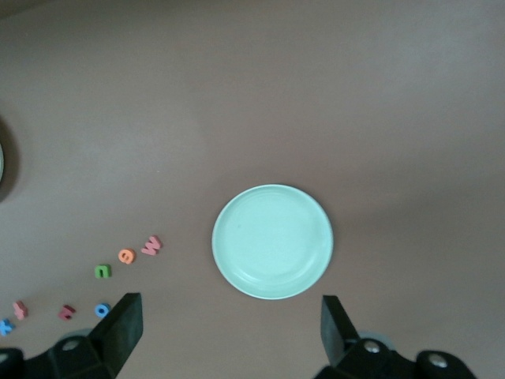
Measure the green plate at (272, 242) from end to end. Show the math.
Real size ≈ 20.2 cm
Opposite edges: (211, 242), (333, 242)
Size in pixels = 333 − 211 = 122 px
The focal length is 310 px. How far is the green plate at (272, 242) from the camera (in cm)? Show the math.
Distance from the camera = focal length × real size / size in pixels = 310 × 20.2 / 122 = 51.3 cm
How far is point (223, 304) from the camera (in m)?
0.552
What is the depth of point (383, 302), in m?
0.540
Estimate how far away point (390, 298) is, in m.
0.538
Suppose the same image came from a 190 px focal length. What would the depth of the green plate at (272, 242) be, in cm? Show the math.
Distance from the camera = focal length × real size / size in pixels = 190 × 20.2 / 122 = 31.5 cm
